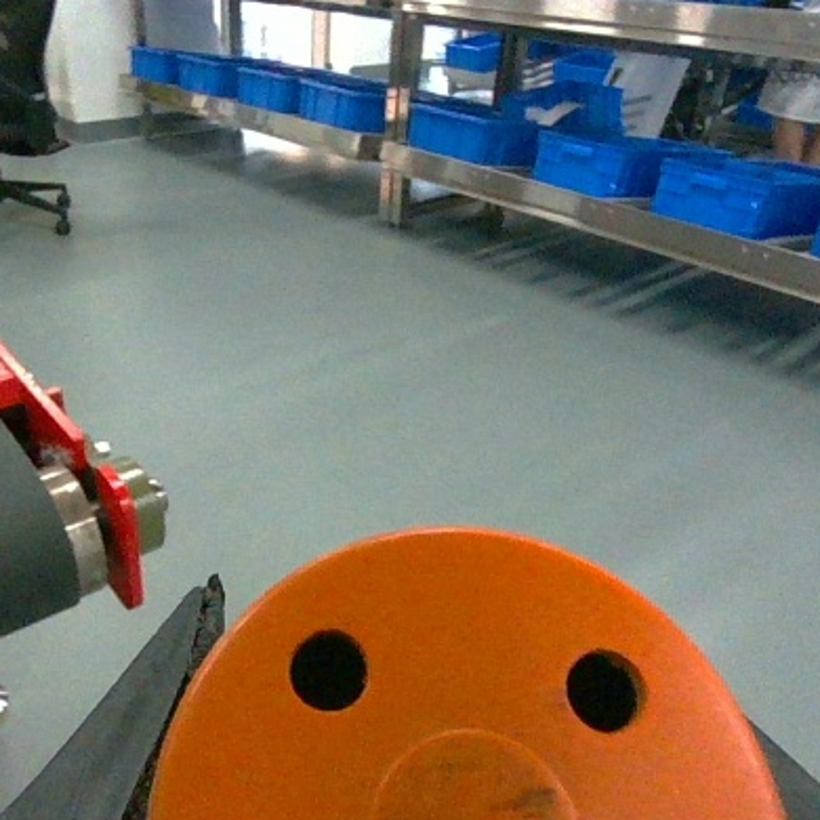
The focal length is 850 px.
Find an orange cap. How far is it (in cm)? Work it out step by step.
Location: (465, 743)
Edge pixels: (173, 720), (745, 720)
Size in pixels = 745 − 173 = 572 px
True size ≈ 4.5 cm
Distance from the camera = focal length × true size / size in pixels = 850 × 4.5 / 572 = 6.7 cm
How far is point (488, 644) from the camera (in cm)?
6.5
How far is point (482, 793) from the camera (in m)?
0.06
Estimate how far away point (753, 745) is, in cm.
6.5
